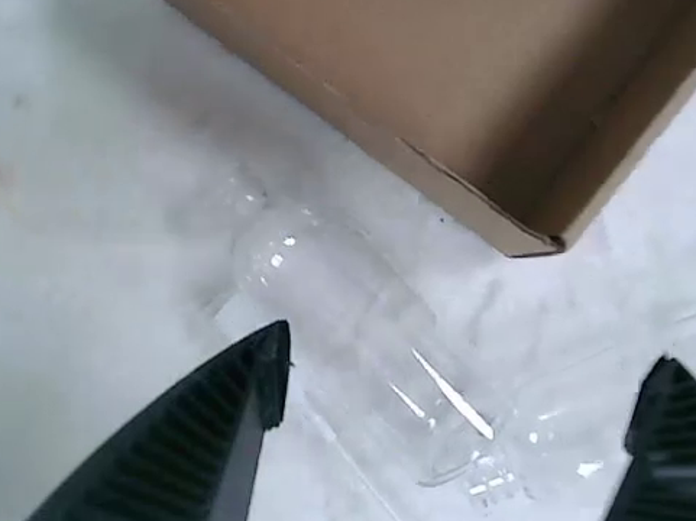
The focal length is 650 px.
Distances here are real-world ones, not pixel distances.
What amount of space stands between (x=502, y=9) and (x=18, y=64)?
0.546 feet

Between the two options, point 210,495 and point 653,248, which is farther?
point 653,248

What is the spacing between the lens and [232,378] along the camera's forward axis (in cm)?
11.6

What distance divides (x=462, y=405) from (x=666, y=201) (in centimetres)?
9.8

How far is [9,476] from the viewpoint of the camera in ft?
0.713

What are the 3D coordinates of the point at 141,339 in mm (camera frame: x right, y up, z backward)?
(-70, -27, -220)

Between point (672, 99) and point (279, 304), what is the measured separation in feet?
0.428

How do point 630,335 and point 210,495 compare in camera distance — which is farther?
point 630,335

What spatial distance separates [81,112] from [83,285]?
0.059 metres

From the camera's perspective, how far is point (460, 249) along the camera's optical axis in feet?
0.729

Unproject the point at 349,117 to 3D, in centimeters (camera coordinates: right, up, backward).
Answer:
(0.0, 4.2, -19.5)

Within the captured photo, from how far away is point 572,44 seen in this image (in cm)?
22.5

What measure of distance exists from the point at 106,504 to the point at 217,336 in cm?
13.6

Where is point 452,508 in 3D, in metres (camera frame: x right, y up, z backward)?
(0.035, -0.083, -0.218)

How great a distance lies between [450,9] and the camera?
22.5cm

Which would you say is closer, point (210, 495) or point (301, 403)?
point (210, 495)

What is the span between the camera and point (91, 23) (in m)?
0.225

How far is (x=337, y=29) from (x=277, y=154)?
47 millimetres

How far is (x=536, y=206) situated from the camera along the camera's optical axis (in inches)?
8.61

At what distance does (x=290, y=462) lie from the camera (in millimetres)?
218

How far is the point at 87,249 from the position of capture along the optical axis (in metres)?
0.221
